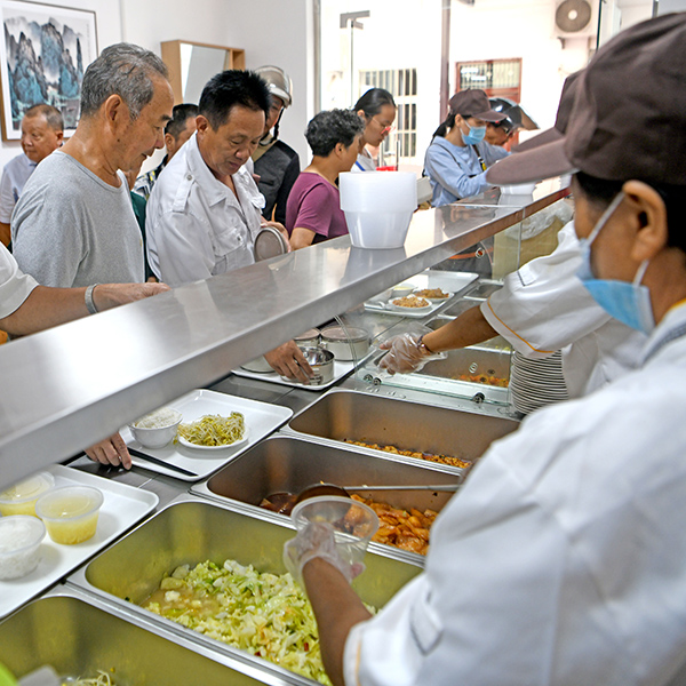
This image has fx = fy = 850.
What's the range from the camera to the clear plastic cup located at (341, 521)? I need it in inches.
42.3in
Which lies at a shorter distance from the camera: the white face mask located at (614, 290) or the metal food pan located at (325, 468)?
the white face mask
